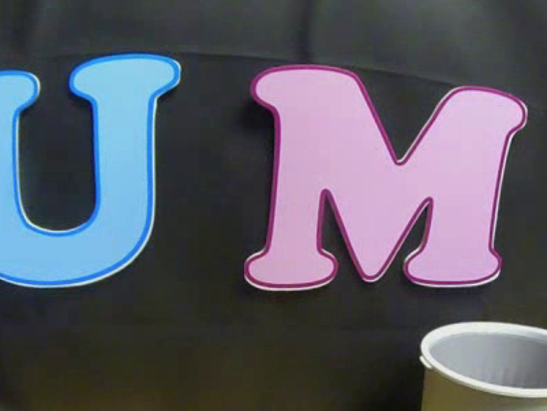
* **the spot at 448,8 range from camera:** 44.6 centimeters
* **range to the spot at 126,62:** 43.7 centimeters
* **depth of the spot at 86,104:** 44.6 centimeters
* **sensor-to-spot at 23,172 distance:** 45.2 centimeters
* **the spot at 398,48 z-depth:** 45.5 centimeters
* **camera range to the spot at 497,101:** 47.1 centimeters
